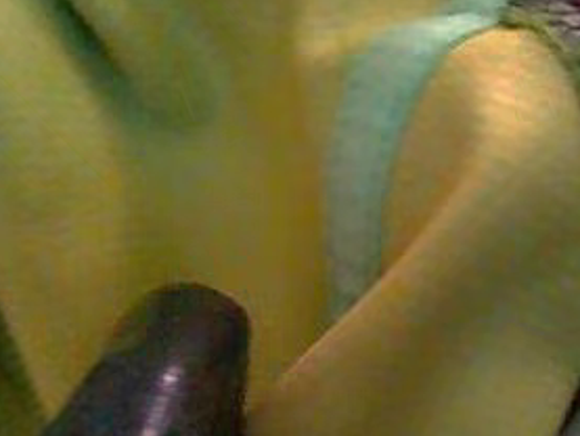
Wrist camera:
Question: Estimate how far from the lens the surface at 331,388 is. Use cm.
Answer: 8.9

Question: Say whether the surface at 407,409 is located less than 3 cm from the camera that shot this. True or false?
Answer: False.

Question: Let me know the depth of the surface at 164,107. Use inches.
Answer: 4.5

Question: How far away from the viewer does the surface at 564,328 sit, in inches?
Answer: 3.5

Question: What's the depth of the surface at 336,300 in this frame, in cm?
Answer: 10.0

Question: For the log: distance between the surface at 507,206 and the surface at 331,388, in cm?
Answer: 2.7

